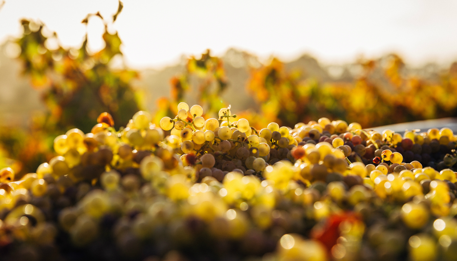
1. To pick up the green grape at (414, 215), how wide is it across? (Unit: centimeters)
Approximately 1.5 cm
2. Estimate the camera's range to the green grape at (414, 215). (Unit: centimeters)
Approximately 18.3 cm
